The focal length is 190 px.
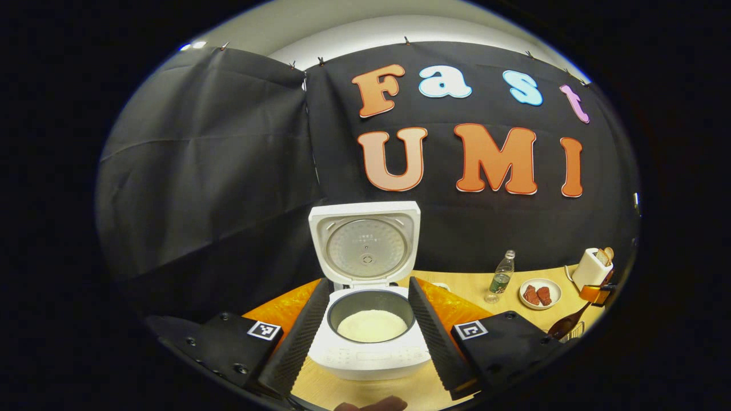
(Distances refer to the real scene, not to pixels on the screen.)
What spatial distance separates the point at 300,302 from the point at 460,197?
73.8 centimetres

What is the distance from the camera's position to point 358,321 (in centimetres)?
42.7

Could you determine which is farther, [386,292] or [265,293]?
[265,293]

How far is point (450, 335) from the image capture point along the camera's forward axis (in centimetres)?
6.3

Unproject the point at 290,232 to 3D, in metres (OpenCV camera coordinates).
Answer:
(-0.369, 0.134, 0.837)

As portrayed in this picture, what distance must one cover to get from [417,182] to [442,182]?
0.361 ft

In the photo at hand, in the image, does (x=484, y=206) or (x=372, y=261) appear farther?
(x=484, y=206)

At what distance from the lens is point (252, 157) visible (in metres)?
0.626

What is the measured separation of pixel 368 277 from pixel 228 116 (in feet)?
2.836

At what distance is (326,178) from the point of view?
1038 millimetres

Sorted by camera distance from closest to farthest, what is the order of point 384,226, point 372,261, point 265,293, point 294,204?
point 384,226
point 372,261
point 265,293
point 294,204

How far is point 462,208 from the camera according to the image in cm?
69.0

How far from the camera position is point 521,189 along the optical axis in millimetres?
535

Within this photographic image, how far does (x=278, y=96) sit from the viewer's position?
76.0cm

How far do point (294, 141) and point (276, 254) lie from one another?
66.0 cm

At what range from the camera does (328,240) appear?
412mm

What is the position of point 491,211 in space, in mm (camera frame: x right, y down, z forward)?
(518, 13, 623)

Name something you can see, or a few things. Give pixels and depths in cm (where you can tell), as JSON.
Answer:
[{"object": "rice cooker", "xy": [370, 319], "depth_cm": 43.3}, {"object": "pale wood table", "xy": [468, 282], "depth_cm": 59.3}, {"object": "wooden spoon", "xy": [566, 325]}]
